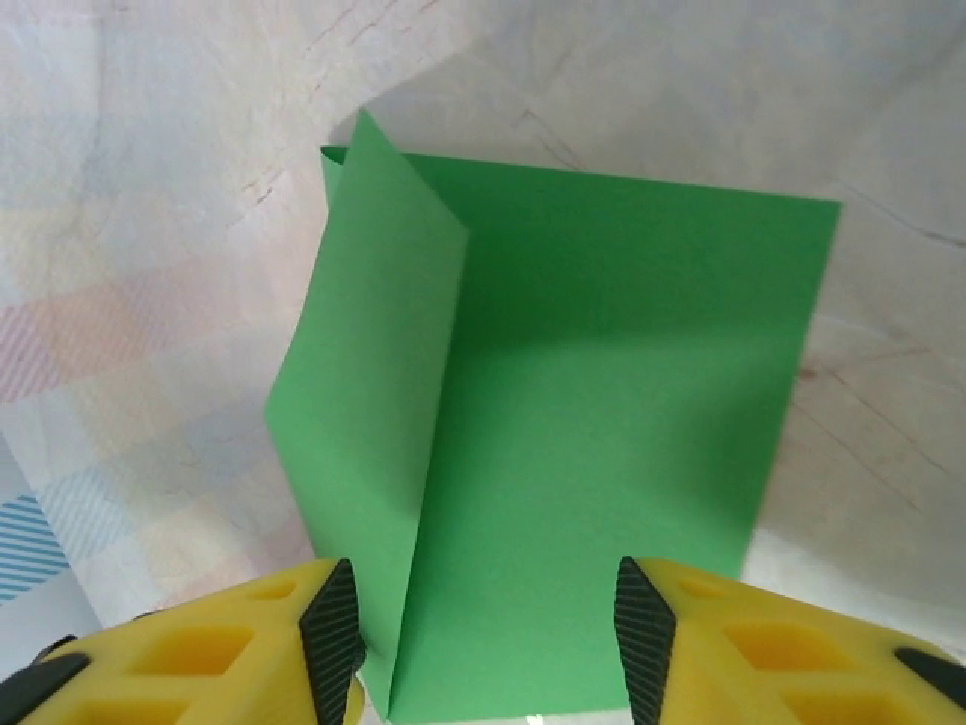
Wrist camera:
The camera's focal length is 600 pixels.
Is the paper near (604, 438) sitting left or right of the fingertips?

Right.

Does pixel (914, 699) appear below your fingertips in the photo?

Yes.

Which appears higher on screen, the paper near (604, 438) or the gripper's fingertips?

The paper near (604, 438).

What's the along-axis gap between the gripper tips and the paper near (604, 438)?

About 0.023 m.

